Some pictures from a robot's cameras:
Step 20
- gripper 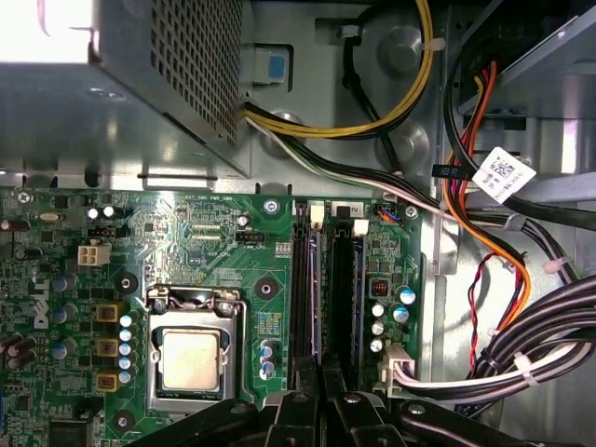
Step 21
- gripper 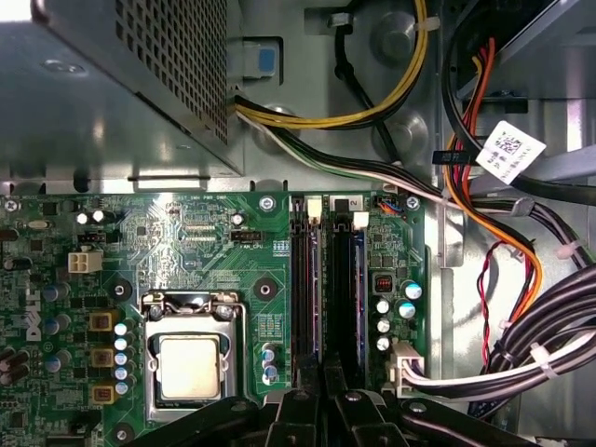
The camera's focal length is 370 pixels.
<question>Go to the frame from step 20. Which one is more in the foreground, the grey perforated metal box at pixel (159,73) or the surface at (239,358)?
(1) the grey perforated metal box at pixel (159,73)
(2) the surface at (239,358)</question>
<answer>1</answer>
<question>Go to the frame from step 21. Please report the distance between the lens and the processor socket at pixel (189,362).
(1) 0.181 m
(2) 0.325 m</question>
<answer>1</answer>
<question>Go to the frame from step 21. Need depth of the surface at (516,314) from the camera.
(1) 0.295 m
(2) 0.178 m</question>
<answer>2</answer>
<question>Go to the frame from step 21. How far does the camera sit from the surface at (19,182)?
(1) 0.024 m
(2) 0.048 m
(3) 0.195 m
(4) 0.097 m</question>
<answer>3</answer>
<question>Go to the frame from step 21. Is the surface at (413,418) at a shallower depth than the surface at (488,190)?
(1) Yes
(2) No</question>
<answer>1</answer>
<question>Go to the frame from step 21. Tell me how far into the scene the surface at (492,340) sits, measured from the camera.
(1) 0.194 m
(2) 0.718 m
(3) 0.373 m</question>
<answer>1</answer>
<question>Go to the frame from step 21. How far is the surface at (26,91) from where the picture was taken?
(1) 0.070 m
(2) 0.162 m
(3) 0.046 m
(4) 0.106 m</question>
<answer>1</answer>
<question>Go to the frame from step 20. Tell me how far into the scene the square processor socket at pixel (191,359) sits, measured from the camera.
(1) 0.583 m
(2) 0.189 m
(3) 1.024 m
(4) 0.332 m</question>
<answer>2</answer>
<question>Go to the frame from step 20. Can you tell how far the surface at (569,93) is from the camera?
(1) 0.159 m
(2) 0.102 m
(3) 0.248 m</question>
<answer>1</answer>
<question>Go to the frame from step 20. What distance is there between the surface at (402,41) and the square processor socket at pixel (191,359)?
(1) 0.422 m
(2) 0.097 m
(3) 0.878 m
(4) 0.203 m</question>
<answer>4</answer>
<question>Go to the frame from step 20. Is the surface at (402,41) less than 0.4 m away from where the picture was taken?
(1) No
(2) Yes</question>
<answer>2</answer>
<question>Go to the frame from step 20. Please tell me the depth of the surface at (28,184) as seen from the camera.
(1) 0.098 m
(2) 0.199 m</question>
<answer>2</answer>
